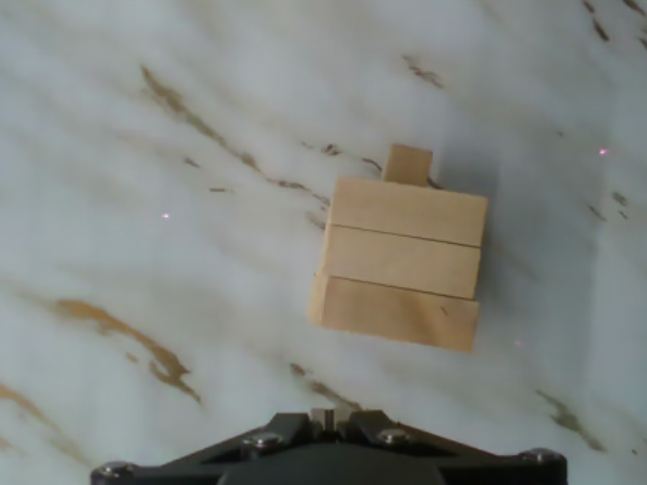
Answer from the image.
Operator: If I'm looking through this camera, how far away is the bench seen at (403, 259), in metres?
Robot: Roughly 0.323 metres.
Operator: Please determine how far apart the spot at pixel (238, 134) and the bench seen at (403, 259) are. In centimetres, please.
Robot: Close to 15.6 centimetres.
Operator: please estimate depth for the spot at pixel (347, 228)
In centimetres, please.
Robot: Roughly 32.3 centimetres.
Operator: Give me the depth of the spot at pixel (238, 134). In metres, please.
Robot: Its depth is about 0.424 metres.
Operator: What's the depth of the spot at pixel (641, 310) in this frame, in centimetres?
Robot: 42.0 centimetres.
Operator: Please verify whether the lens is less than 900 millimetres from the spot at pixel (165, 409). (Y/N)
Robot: Y
